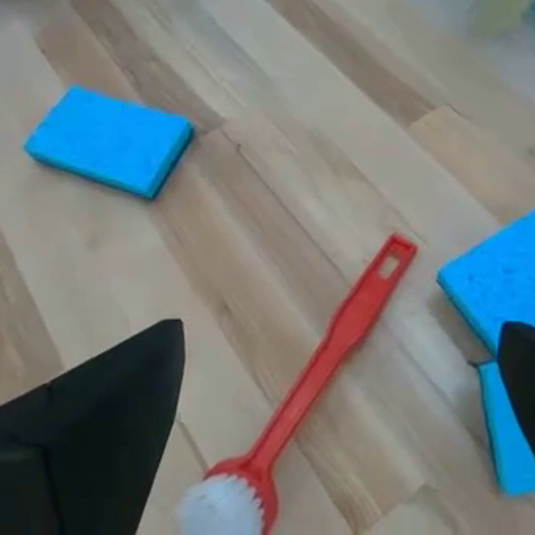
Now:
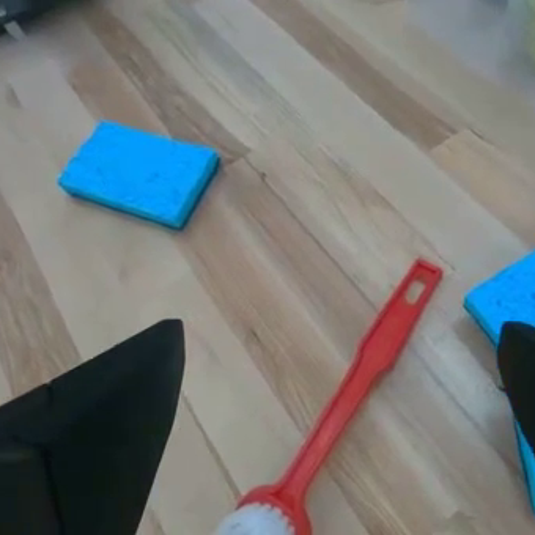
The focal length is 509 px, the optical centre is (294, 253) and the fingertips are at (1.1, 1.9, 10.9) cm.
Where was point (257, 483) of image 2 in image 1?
[224, 456]
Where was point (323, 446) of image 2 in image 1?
[292, 419]
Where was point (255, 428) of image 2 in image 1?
[223, 401]
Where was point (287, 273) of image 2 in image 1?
[259, 244]
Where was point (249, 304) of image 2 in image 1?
[221, 276]
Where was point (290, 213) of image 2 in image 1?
[263, 183]
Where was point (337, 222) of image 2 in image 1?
[311, 193]
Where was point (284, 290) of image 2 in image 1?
[256, 262]
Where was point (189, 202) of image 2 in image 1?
[162, 172]
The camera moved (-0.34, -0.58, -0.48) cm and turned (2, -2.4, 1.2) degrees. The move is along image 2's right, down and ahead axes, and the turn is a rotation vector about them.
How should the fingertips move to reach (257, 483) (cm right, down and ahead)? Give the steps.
Match in image 1: (224, 456)
Lens distortion: small
Without the rotation = (224, 456) rotated by (-2, 2.4, -1.2) degrees = (249, 477)
Disparity in x = 249 - 257 = -8 px, too small to triangulate
Depth ≈ 27.1 cm
Right of the camera = (x - centre x) · depth / focal length = (257 - 294) · 27.1 / 509 = -2.0 cm
Down from the camera = (y - centre y) · depth / focal length = (483 - 253) · 27.1 / 509 = 12.2 cm
From the fingertips = (right, down, depth) - fingertips = (-2.0, 12.2, 27.1) - (1.1, 1.9, 10.9) = (-3.1, 10.3, 16.2) cm
Between the fingers? no
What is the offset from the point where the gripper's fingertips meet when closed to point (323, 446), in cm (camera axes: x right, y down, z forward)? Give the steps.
Match in image 1: (292, 419)
Lens distortion: small
Without the rotation = (292, 419) rotated by (-2, 2.4, -1.2) degrees = (317, 439)
Disparity in y = 439 - 446 = -7 px, too small to triangulate
Depth ≈ 25.8 cm
Right of the camera = (x - centre x) · depth / focal length = (323 - 294) · 25.8 / 509 = 1.5 cm
Down from the camera = (y - centre y) · depth / focal length = (446 - 253) · 25.8 / 509 = 9.8 cm
From the fingertips = (right, down, depth) - fingertips = (1.5, 9.8, 25.8) - (1.1, 1.9, 10.9) = (0.4, 7.9, 14.9) cm
Between the fingers? no
